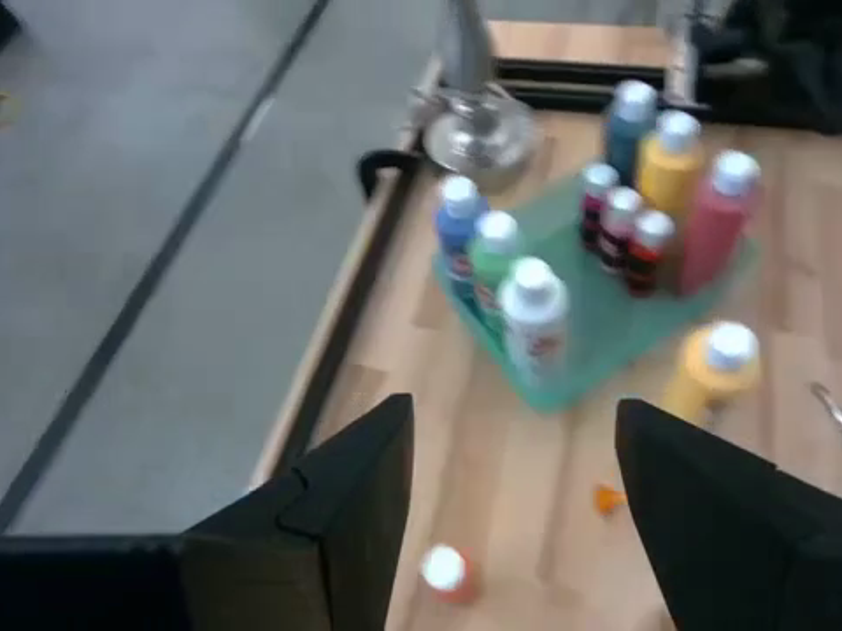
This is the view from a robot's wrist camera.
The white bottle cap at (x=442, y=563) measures 29 millimeters across.
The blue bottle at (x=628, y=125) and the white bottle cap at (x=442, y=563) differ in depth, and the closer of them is the white bottle cap.
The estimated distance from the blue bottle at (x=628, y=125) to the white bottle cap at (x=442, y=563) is 393 millimeters.
